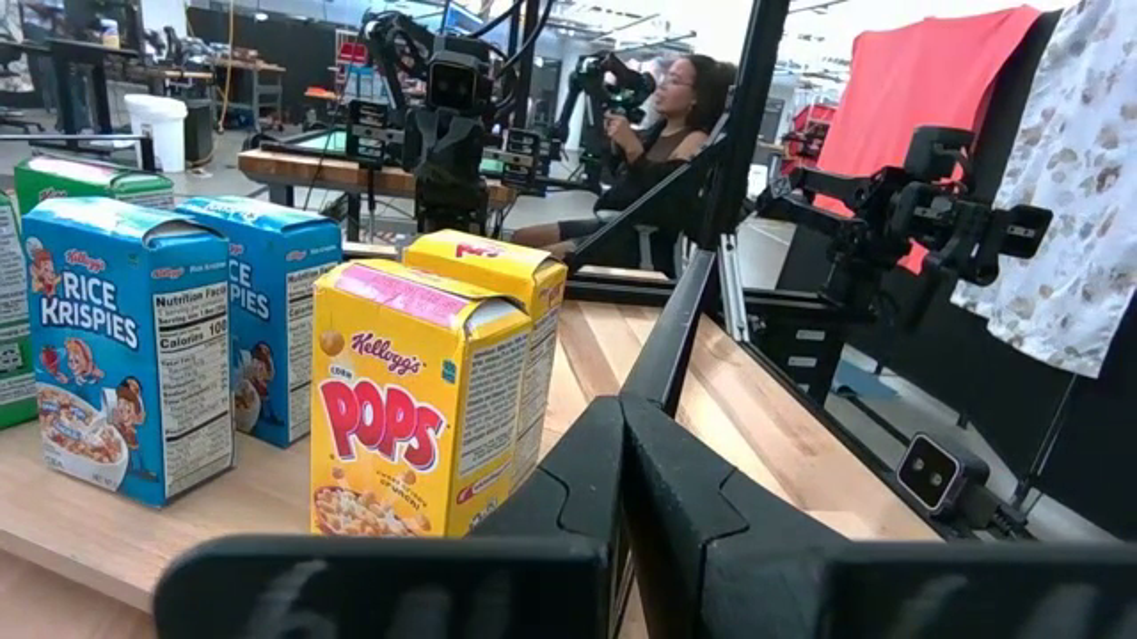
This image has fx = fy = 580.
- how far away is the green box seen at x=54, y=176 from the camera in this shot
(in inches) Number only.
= 13.0
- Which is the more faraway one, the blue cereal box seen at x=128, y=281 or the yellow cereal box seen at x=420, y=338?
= blue cereal box
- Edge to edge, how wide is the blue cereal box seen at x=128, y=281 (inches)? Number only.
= 3.3
